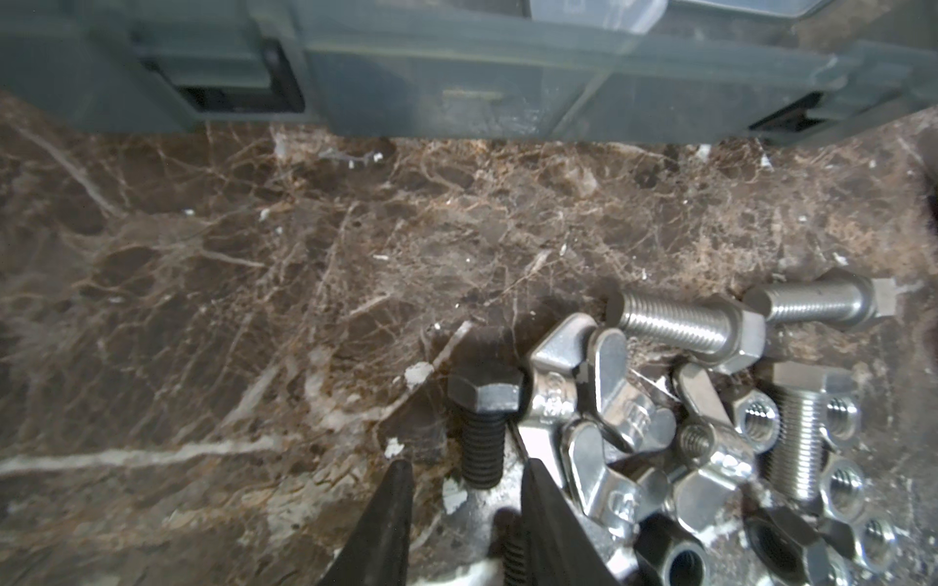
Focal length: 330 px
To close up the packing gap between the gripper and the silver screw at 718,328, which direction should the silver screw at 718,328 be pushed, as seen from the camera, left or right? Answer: left
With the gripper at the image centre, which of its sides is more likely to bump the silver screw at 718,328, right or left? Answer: right
